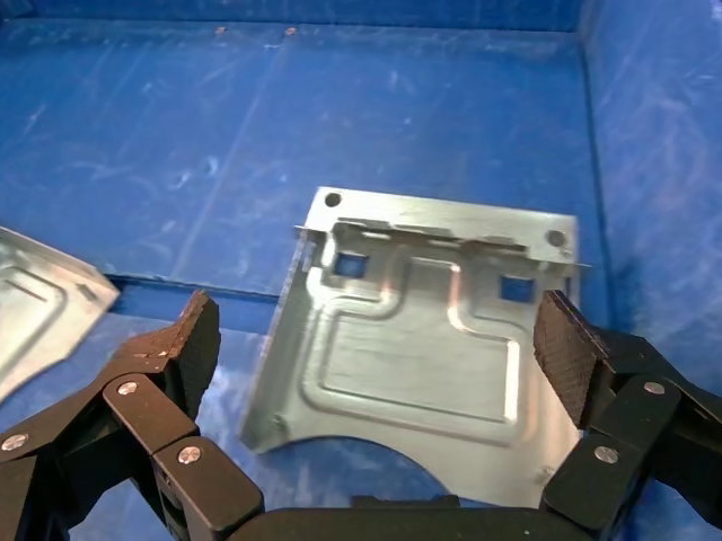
Any idea how far pixel (219, 453) is from pixel (437, 375), in millimetres?
127 millimeters
In this image, is pixel (6, 156) over 100 millimeters away from the camera? Write 1 for yes and 0 for no.
1
Please compare pixel (437, 375) and pixel (219, 453) and say which is nearer to the camera.
pixel (219, 453)
